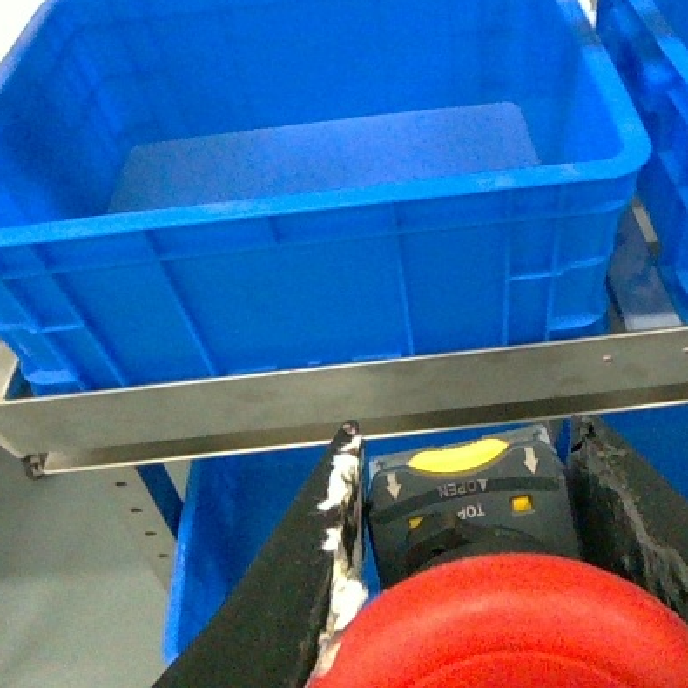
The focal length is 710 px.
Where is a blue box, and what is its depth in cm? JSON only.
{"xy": [361, 157], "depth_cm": 65.0}
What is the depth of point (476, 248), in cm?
41.1
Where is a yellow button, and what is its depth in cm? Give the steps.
Pixel: (453, 460)
Endpoints: (412, 468), (506, 449)
Span in the image = √((506 − 412)² + (468 − 449)²) = 96 px
Actual span ≈ 1.3 cm
Depth = focal length × actual span / span in the image = 710 × 1.3 / 96 = 9.6 cm
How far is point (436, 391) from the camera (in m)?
0.500
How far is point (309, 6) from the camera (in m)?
0.605
